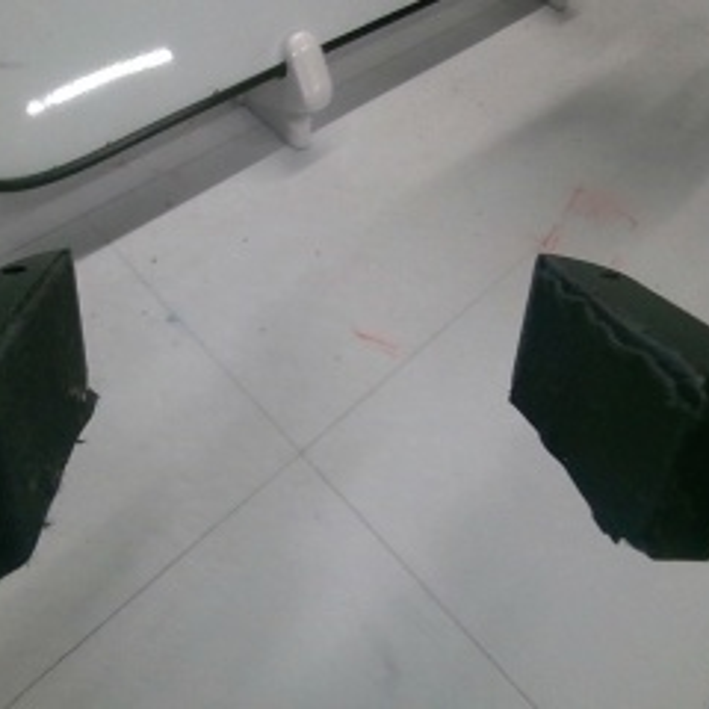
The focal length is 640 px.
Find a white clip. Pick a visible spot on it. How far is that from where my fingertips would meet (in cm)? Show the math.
Where the fingertips would meet: at (291, 327), depth ≈ 10.8 cm
White clip: at (288, 98), depth ≈ 20.1 cm
Ahead = object depth - fingertip depth = 20.1 - 10.8 = 9.3 cm
Right of the fingertips ≈ 0.3 cm
Down from the fingertips ≈ -7.6 cm
Straight-line distance = sqrt(ahead^2 + right^2 + down^2) = sqrt(9.3^2 + 0.3^2 + (-7.6)^2) = 12.0 cm
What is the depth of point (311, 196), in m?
0.21
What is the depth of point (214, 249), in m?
0.19
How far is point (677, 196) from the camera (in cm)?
24.5
